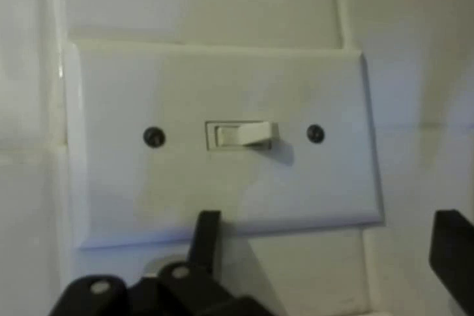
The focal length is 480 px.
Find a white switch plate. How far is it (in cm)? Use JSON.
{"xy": [299, 186], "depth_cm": 17.8}
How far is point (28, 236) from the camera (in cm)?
15.2
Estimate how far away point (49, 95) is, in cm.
15.8
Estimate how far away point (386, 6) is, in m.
0.20
